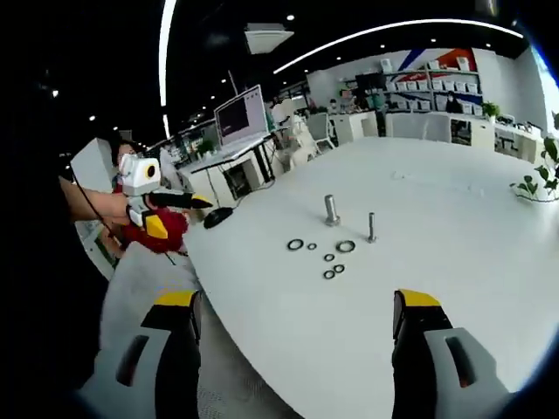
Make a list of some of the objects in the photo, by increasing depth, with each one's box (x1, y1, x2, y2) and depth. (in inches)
1. metal bolt: [325, 195, 341, 226]; 15.3 in
2. computer monitor: [215, 85, 269, 147]; 32.7 in
3. white chair: [386, 113, 426, 139]; 32.9 in

